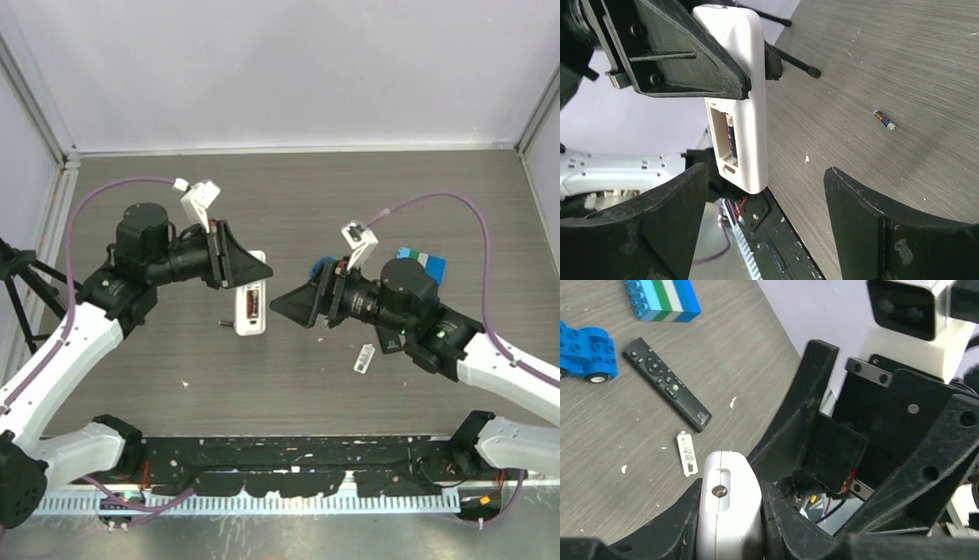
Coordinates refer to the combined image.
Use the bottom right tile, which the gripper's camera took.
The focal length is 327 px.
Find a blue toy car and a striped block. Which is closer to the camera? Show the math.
Blue toy car: pixel (569, 351), depth: about 33.9 cm
Striped block: pixel (663, 292), depth: about 45.8 cm
Depths: 33.9 < 45.8
Closer: blue toy car
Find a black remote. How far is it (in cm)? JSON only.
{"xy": [667, 383], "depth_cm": 45.1}
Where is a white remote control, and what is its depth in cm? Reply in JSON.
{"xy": [728, 521], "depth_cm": 9.7}
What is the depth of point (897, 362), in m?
0.206
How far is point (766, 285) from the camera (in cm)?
71.8
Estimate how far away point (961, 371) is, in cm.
63.9
